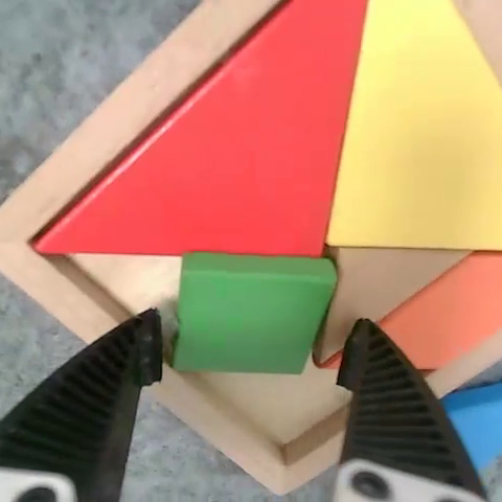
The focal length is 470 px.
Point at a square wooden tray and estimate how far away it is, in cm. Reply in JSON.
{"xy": [58, 289], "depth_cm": 11.9}
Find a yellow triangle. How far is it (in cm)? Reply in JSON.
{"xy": [424, 145], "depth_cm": 10.8}
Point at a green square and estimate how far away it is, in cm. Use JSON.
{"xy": [254, 311], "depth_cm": 11.7}
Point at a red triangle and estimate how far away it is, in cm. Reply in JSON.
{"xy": [246, 157], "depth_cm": 10.7}
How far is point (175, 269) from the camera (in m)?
0.125
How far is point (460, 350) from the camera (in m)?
0.131
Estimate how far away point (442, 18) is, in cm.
9.9
